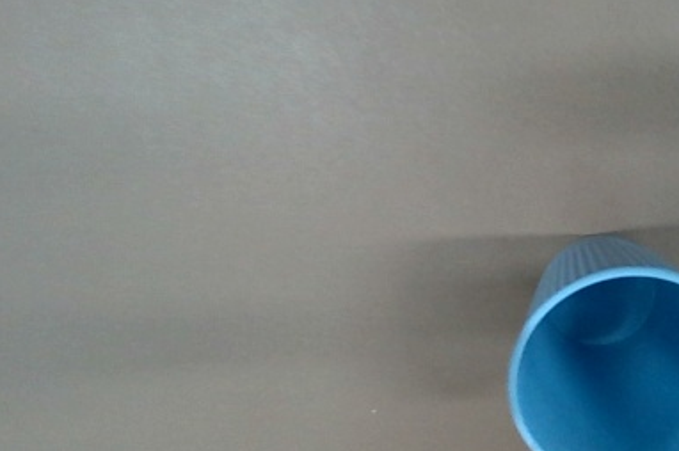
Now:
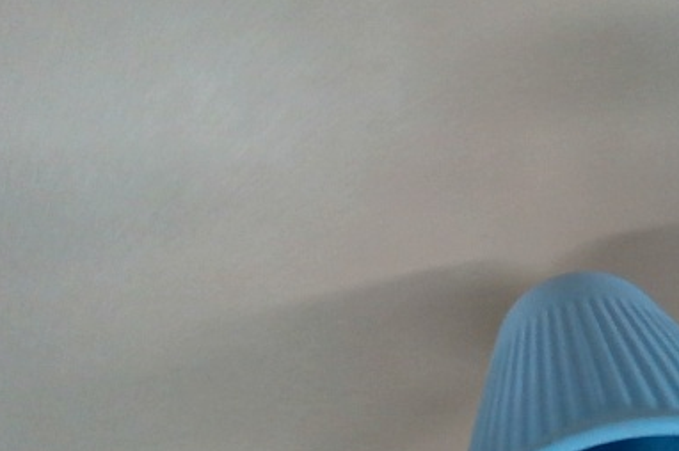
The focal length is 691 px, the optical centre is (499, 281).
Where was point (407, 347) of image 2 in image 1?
[554, 234]
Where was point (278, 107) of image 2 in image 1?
[482, 13]
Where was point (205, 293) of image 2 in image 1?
[392, 167]
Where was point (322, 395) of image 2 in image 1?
[474, 268]
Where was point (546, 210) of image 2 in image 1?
out of view
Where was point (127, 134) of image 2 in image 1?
[352, 20]
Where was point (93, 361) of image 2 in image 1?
[286, 215]
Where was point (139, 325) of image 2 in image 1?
[331, 188]
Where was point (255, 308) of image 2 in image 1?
[431, 184]
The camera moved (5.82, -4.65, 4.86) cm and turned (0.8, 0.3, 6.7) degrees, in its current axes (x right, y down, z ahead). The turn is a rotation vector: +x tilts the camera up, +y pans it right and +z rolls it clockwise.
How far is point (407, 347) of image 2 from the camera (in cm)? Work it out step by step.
Same point in image 1: (554, 234)
Lens distortion: small
Without the rotation = (554, 234) rotated by (-0.8, -0.3, -6.7) degrees = (545, 238)
Parallax in x = 545 - 407 = 138 px
Pixels from centre = 545 - 499 = 46 px
Depth = (focal length * move right - pixels from centre * move ahead) / parallax = (691 * 5.82 - 46 * 4.86) / 138 = (4021.62 - 223.56) / 138 = 3798.06 / 138 = 27.5 cm
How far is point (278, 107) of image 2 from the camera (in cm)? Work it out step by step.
Same point in image 1: (482, 13)
Lens distortion: small
Without the rotation = (482, 13) rotated by (-0.8, -0.3, -6.7) degrees = (448, 28)
Parallax in x = 448 - 278 = 170 px
Pixels from centre = 448 - 499 = -51 px
Depth = (focal length * move right - pixels from centre * move ahead) / parallax = (691 * 5.82 - (-51) * 4.86) / 170 = (4021.62 - (-247.86)) / 170 = 4269.48 / 170 = 25.1 cm
